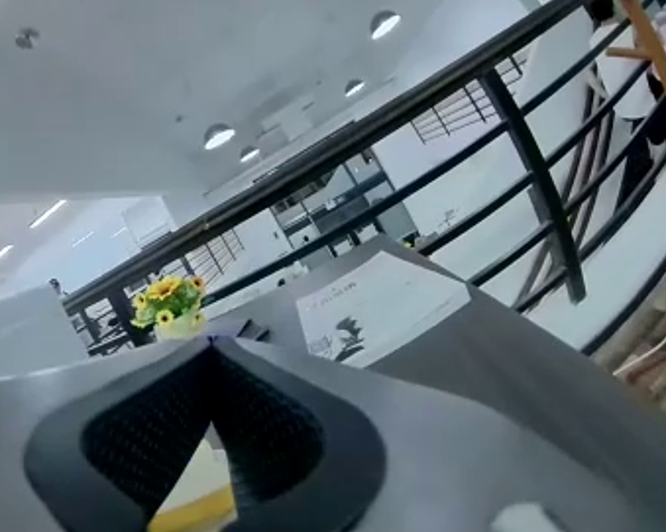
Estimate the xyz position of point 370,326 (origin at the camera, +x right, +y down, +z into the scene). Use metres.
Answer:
(0.045, 0.072, 0.377)

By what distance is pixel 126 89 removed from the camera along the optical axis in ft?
8.442

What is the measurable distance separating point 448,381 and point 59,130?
377.0cm

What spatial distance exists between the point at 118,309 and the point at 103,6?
2.867 m

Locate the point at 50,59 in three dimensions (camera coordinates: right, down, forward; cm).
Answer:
(-256.9, -191.3, 149.8)

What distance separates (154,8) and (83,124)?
169.3 cm

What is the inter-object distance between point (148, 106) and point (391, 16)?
12.896ft

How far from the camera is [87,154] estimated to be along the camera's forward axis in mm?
2494

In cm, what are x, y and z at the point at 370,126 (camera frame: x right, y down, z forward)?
(11.8, -36.6, 77.8)

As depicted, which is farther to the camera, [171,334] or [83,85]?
[83,85]

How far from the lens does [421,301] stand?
0.365 metres

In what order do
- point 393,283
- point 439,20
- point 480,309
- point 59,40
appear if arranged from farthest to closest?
point 439,20
point 59,40
point 393,283
point 480,309

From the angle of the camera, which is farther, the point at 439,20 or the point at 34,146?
the point at 439,20

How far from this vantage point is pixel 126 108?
2.853 meters

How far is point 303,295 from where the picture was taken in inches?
24.10

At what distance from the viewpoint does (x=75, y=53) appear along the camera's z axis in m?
1.669

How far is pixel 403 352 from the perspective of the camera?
1.060 feet

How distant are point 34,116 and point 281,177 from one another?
3.144 m

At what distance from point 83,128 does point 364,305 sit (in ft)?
12.803

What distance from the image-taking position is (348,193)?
7186 millimetres

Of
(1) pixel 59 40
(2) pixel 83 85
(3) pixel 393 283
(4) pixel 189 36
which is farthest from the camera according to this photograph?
(4) pixel 189 36

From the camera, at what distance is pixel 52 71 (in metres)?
1.620

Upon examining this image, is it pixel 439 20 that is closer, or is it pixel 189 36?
pixel 189 36
